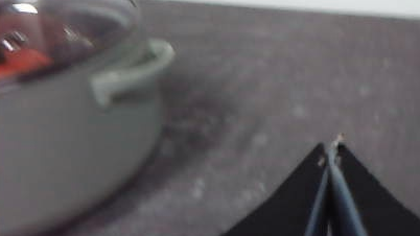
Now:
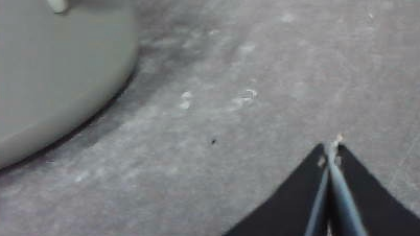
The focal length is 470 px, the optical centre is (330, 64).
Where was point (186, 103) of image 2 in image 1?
[198, 192]
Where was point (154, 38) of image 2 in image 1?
[174, 118]
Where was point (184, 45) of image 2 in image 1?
[201, 130]
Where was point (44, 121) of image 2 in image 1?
[72, 202]
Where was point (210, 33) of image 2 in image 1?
[226, 120]
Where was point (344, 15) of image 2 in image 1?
[351, 116]
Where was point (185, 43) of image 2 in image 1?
[202, 127]
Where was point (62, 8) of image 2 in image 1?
[106, 103]
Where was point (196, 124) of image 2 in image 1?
[206, 216]
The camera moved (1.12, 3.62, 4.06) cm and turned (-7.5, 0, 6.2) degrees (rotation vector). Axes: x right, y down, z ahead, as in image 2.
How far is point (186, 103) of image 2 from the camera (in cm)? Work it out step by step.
Match in image 1: (198, 192)
Lens distortion: small
Corrected for the turn = (198, 192) rotated by (7.5, 0, -6.2) degrees = (213, 141)
Shift in y = 141 - 103 = 38 px
Pixels from centre = 141 - 64 = 77 px
Depth = (focal length × move down - pixels from centre × move ahead) / shift = (470 × 3.62 - 77 × 4.06) / 38 = (1701.4 - 312.62) / 38 = 1388.78 / 38 = 36.5 cm
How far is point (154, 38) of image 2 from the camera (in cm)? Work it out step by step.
Match in image 1: (174, 118)
Lens distortion: small
Corrected for the turn = (174, 118) rotated by (7.5, 0, -6.2) degrees = (179, 73)
Shift in y = 73 - 38 = 35 px
Pixels from centre = 73 - 64 = 9 px
Depth = (focal length × move down - pixels from centre × move ahead) / shift = (470 × 3.62 - 9 × 4.06) / 35 = (1701.4 - 36.54) / 35 = 1664.86 / 35 = 47.6 cm
